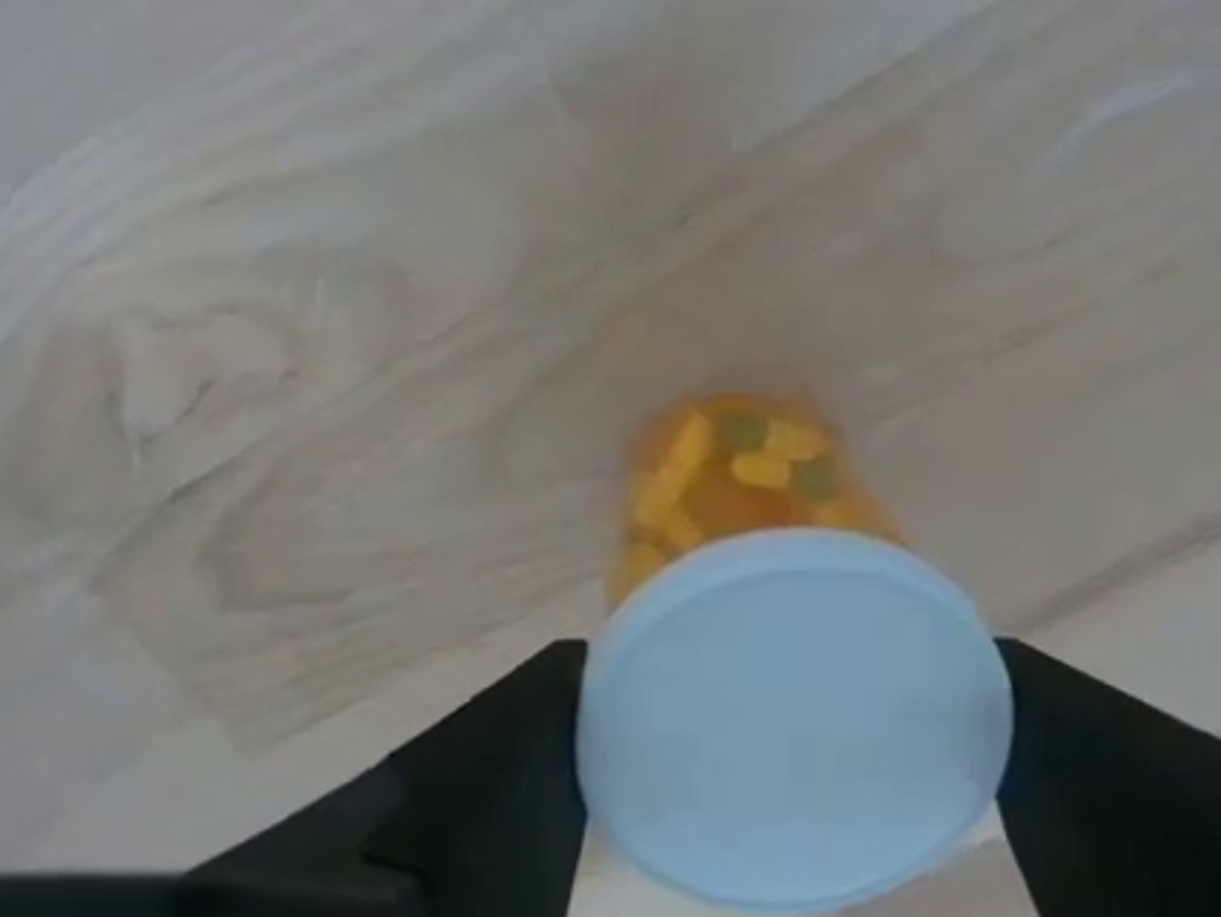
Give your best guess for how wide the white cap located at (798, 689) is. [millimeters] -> 43 millimeters
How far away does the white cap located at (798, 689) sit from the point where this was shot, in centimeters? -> 9.0 centimeters
